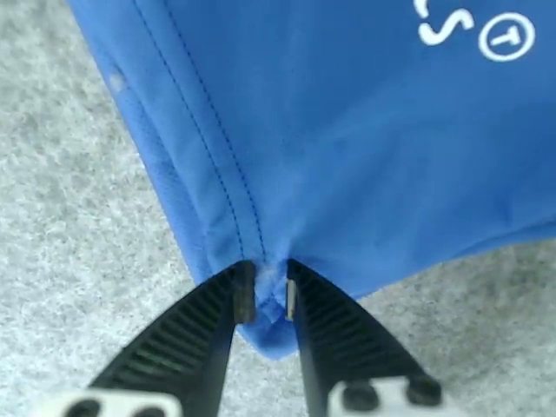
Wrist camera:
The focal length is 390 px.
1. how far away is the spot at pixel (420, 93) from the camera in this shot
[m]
Its depth is about 0.105 metres.
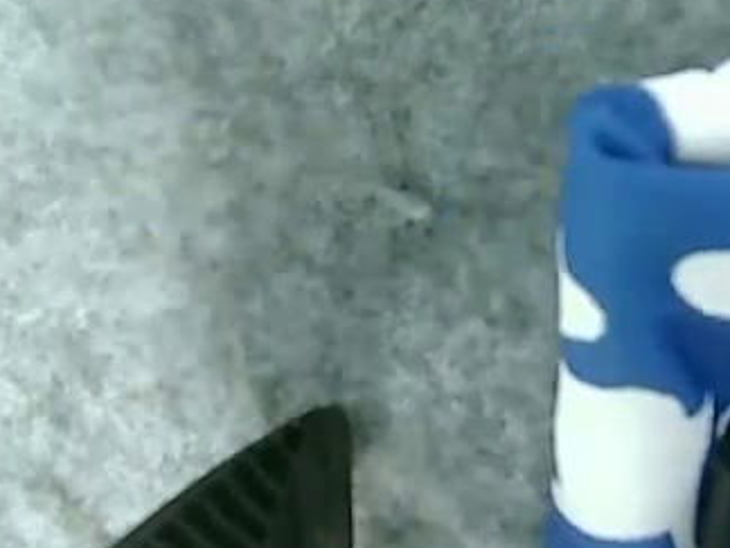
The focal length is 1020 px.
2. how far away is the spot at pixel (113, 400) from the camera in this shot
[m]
Its depth is about 0.117 metres.
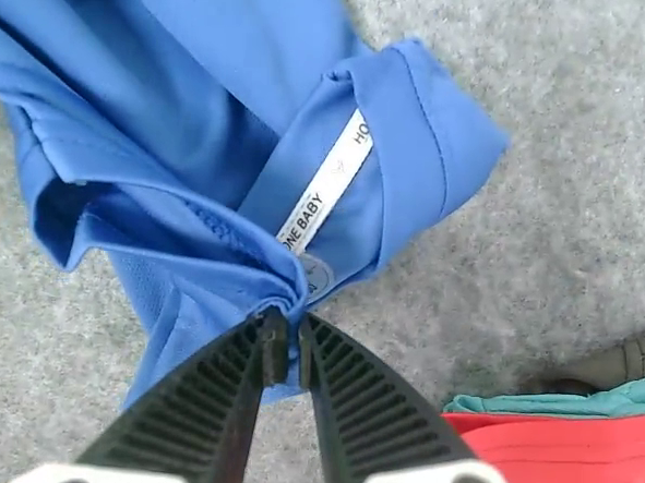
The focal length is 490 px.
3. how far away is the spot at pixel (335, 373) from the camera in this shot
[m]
Its depth is about 0.108 metres.
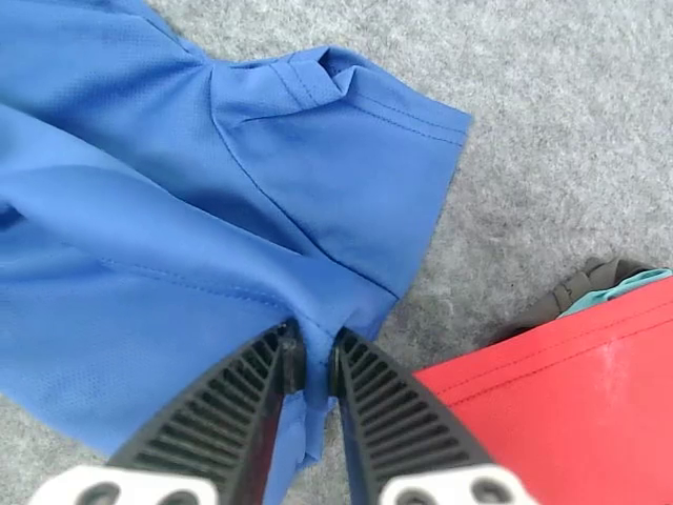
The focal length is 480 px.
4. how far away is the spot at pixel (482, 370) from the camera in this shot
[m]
Its depth is about 0.188 metres.
